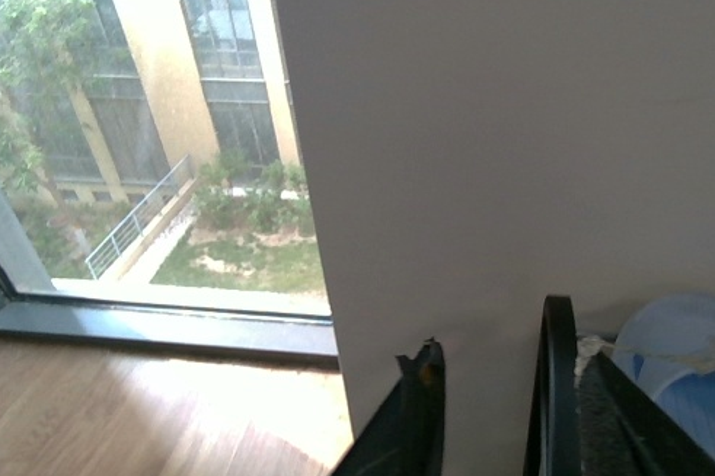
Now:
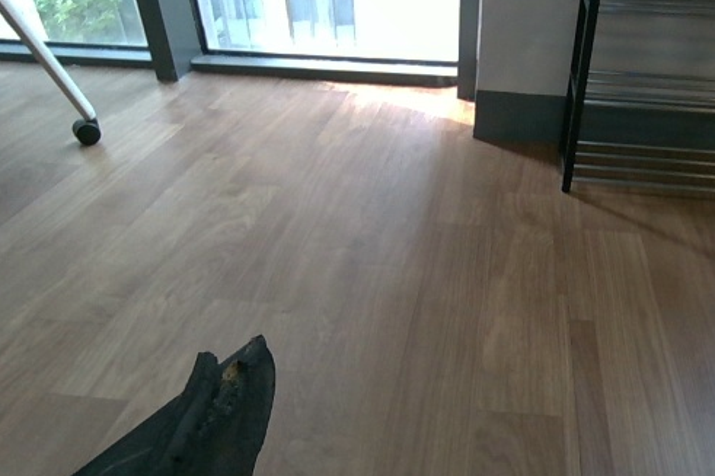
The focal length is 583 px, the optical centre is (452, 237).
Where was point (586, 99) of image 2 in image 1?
hidden
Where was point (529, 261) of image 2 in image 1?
hidden
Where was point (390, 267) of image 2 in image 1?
hidden
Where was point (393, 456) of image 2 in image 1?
out of view
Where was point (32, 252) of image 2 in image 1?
out of view
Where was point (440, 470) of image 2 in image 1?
out of view
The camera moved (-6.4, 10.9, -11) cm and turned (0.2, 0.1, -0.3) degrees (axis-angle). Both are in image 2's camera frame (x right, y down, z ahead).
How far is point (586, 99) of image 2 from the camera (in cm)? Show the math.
In image 1: hidden, so can't triangulate
Depth by eye ≈ 118.9 cm
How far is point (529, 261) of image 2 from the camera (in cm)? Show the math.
In image 1: hidden, so can't triangulate
Depth by eye ≈ 95.4 cm
